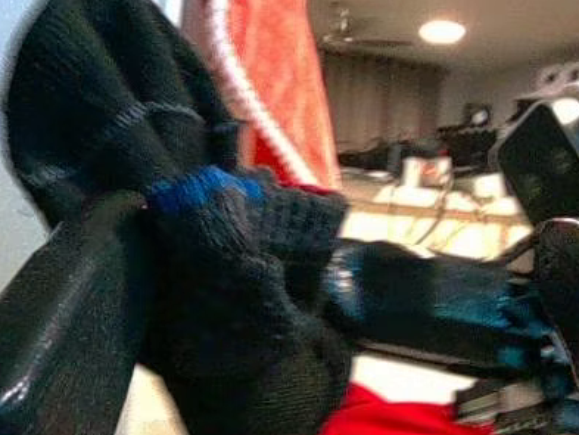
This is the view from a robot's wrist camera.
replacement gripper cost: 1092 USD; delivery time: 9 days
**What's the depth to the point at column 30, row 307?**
6.6 centimeters

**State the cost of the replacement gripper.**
1092 USD

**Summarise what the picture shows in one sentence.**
A dark knitted item with a blue band is held up close to the camera by black gripper parts in a cluttered indoor room.

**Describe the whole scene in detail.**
A dark knitted item with a bright blue band fills much of the foreground, held among black gripper parts. Behind it hangs an orange-red cloth with a pale edge, and more red fabric lies near the bottom. The blurry background shows a room with a cluttered light-coloured surface, cables, a curtain and a ceiling light.

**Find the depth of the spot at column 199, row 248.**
8.7 centimeters

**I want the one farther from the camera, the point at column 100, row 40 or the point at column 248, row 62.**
the point at column 248, row 62

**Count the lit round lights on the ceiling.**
There is one lit round light on the ceiling.

